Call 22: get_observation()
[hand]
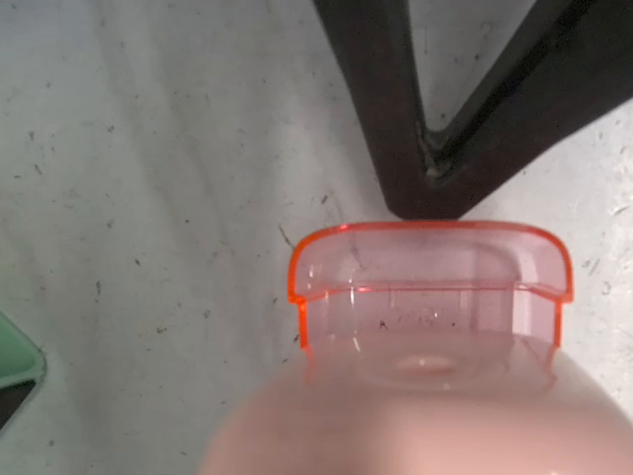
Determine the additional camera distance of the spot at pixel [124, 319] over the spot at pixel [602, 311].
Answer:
1.1 inches.
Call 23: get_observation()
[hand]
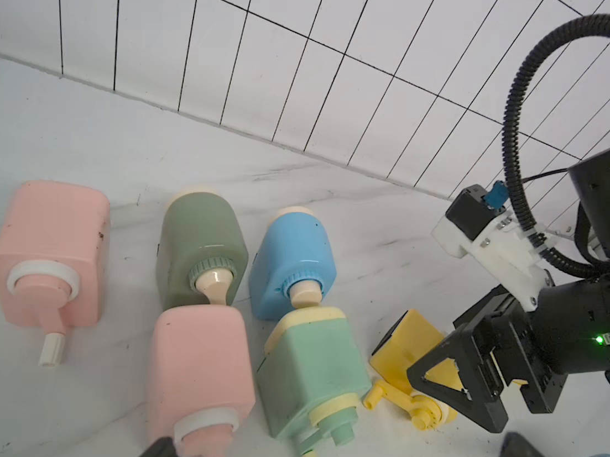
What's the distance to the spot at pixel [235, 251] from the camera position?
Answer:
10.9 inches.
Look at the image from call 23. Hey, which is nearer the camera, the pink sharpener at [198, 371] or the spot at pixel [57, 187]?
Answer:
The pink sharpener at [198, 371].
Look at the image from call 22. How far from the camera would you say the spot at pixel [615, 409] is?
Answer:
4.0 inches.
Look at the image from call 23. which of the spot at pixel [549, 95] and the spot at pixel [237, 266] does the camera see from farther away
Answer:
The spot at pixel [549, 95].
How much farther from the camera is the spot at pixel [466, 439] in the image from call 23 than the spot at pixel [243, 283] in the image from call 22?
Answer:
8.5 inches.
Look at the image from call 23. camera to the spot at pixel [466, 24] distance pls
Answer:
18.8 inches.
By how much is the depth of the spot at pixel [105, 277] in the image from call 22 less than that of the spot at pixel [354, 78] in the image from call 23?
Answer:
14.9 inches.
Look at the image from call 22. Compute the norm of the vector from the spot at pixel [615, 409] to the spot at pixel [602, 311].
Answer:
0.9 inches.
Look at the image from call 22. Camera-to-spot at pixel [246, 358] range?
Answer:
4.9 inches.
